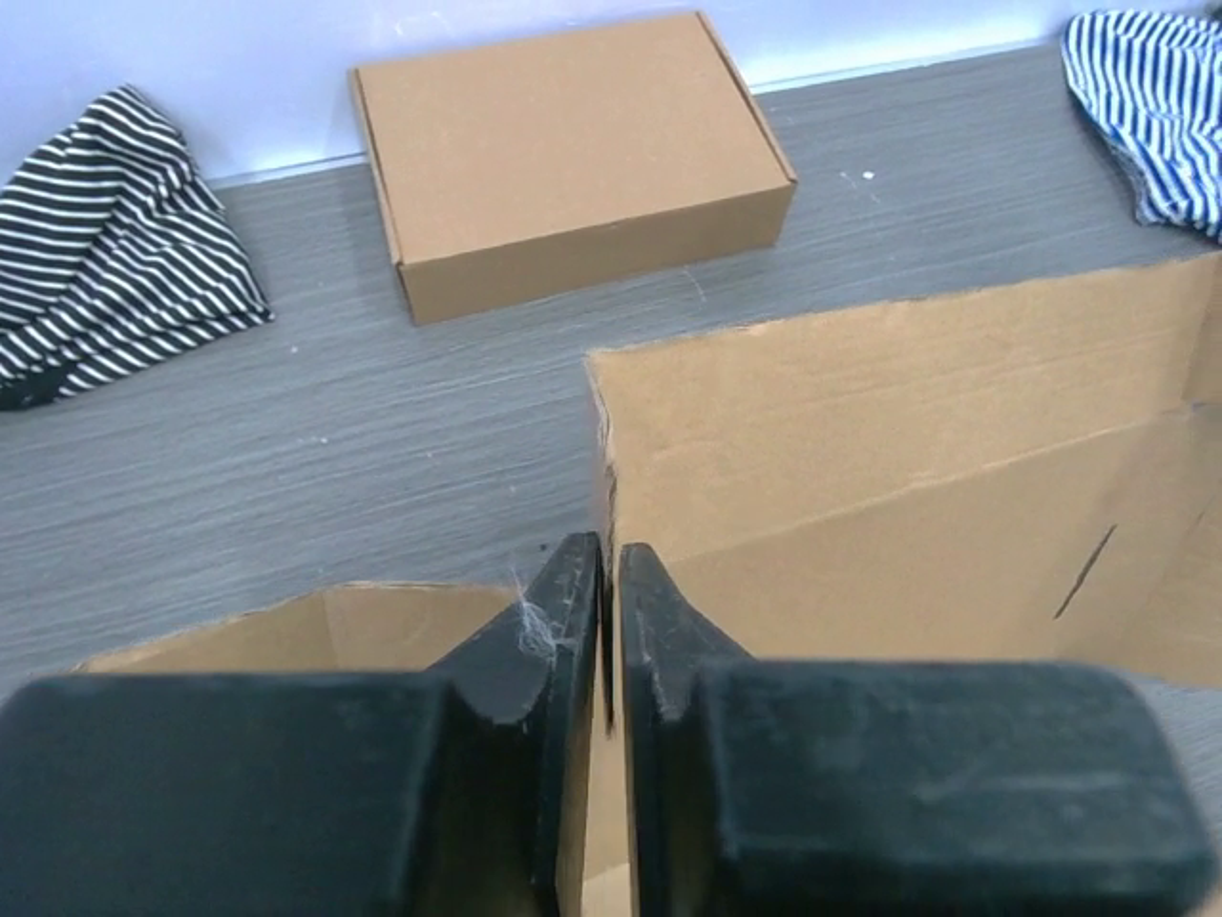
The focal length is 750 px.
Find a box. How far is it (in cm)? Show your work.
Pixel: (548, 163)
Endpoints: (378, 198), (758, 112)
Size in pixels = sqrt((758 - 378)^2 + (198 - 112)^2) = 390 px
Actual size ≈ 26.0 cm
Depth = focal length * actual size / size in pixels = 750 * 26.0 / 390 = 50.0 cm
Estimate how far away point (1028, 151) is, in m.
0.589
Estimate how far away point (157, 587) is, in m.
0.412
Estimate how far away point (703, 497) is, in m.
0.205
